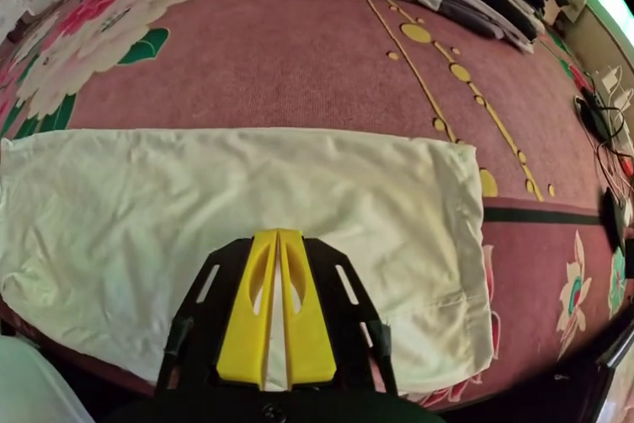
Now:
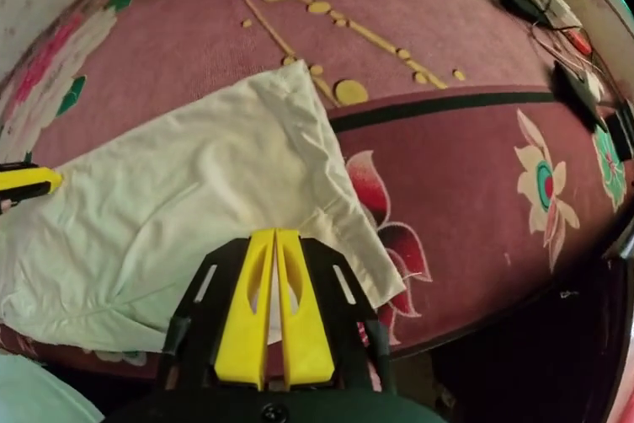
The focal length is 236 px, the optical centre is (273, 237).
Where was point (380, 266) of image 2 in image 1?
[483, 350]
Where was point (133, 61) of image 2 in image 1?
[247, 37]
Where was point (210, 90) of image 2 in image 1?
[362, 123]
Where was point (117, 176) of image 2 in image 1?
[230, 179]
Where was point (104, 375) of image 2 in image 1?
[139, 395]
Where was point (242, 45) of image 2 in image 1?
[391, 81]
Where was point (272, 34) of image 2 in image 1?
[421, 83]
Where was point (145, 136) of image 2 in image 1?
[283, 144]
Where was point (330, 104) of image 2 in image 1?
hidden
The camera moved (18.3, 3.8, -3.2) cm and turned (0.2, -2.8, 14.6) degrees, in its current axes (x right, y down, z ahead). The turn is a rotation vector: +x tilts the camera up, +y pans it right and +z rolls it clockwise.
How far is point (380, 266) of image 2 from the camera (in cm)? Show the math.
In image 1: (483, 350)
Lens distortion: too large to triangulate
Depth ~ 20.7 cm
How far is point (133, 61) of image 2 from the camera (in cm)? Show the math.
In image 1: (247, 37)
Lens distortion: too large to triangulate
Depth ~ 37.8 cm
